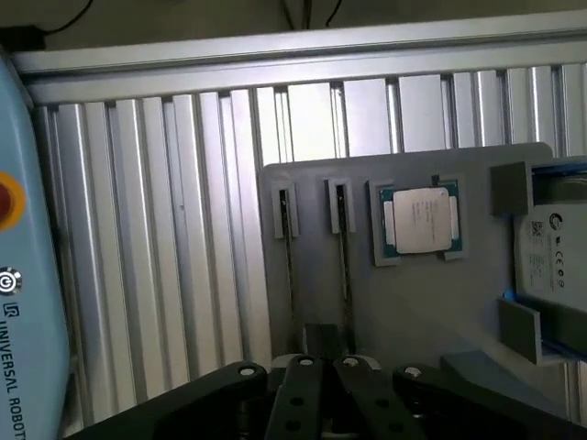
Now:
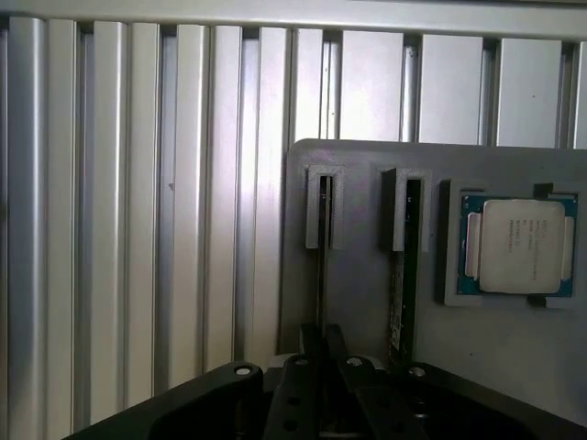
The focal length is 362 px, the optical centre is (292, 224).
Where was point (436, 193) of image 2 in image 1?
[363, 190]
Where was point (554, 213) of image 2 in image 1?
[441, 195]
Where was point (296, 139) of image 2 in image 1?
[264, 165]
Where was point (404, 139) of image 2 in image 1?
[341, 155]
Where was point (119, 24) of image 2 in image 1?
[133, 100]
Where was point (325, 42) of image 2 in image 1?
[276, 94]
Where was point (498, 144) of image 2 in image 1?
[405, 150]
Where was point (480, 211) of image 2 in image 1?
[391, 199]
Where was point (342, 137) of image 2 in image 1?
[295, 159]
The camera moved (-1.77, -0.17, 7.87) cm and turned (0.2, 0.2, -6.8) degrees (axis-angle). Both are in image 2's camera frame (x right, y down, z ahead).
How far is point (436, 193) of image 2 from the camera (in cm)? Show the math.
Same point in image 1: (363, 190)
Lens distortion: small
Corrected for the turn = (363, 190) rotated by (-0.2, -0.2, 6.8) degrees = (365, 200)
Parallax in x = 365 − 436 = -71 px
Pixels from centre = 365 − 292 = 73 px
Depth = (focal length × move right − pixels from centre × move ahead) ÷ parallax = (362 × (-1.77) − 73 × 7.87) ÷ (-71) = (-640.74 − 574.51) ÷ (-71) = -1215.25 ÷ (-71) = 17.1 cm
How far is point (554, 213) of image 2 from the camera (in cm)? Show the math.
Same point in image 1: (441, 195)
Lens distortion: small
Corrected for the turn = (441, 195) rotated by (-0.2, -0.2, 6.8) degrees = (442, 214)
Parallax in x = 442 − 554 = -112 px
Pixels from centre = 442 − 292 = 150 px
Depth = (focal length × move right − pixels from centre × move ahead) ÷ parallax = (362 × (-1.77) − 150 × 7.87) ÷ (-112) = (-640.74 − 1180.5) ÷ (-112) = -1821.24 ÷ (-112) = 16.3 cm
